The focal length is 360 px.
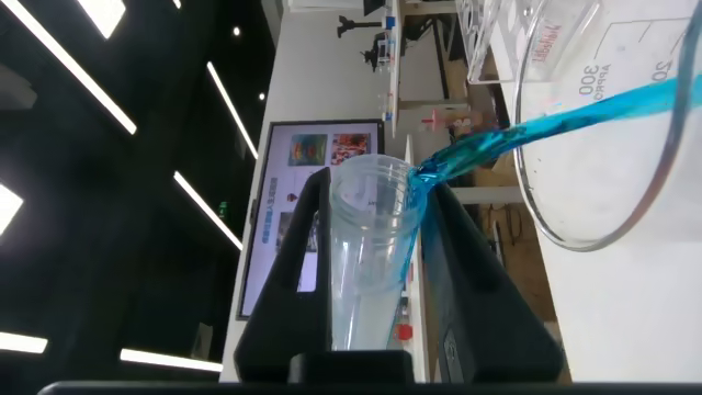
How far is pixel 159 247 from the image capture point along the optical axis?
3.992 meters

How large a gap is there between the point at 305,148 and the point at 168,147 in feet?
6.378

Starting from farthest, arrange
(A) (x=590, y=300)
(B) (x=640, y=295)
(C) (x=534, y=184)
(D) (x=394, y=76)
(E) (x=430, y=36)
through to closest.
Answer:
(E) (x=430, y=36) → (D) (x=394, y=76) → (C) (x=534, y=184) → (A) (x=590, y=300) → (B) (x=640, y=295)

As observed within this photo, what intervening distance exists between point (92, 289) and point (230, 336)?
1647 millimetres

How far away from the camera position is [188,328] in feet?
13.654

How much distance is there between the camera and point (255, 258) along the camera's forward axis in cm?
291.4

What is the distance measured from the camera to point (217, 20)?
5.094 meters

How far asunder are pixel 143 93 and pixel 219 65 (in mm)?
1371

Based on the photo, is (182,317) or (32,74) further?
(182,317)

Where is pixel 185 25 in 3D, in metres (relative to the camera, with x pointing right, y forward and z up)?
(-2.094, 4.627, 2.245)

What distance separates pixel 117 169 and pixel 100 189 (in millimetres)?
278

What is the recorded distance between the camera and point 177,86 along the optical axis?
441.5cm

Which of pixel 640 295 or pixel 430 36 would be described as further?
pixel 430 36

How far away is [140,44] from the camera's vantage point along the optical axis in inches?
159.15

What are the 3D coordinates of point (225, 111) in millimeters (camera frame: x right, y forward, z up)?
(-1709, 5050, 1214)

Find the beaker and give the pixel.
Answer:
(598,121)

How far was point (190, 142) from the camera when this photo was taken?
14.786 ft

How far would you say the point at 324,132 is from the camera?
343.8 centimetres
